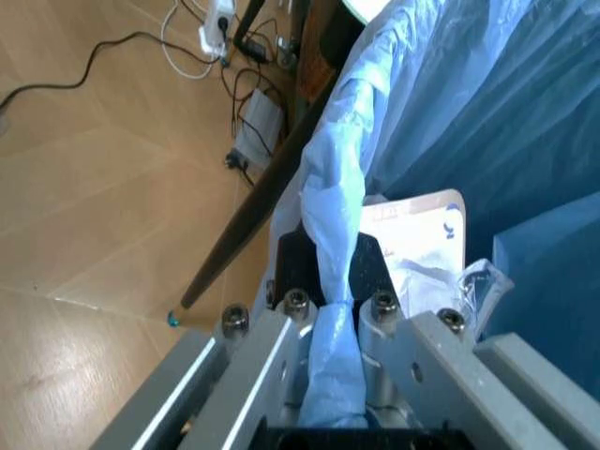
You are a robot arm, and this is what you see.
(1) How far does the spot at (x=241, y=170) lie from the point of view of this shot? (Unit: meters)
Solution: 1.040 meters
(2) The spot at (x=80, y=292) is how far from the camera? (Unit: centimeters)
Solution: 69.9 centimeters
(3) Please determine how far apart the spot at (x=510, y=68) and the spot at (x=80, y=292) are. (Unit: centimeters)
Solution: 84.1 centimeters
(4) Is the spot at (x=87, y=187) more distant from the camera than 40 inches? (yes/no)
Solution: no
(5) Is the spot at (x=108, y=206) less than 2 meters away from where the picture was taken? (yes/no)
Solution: yes
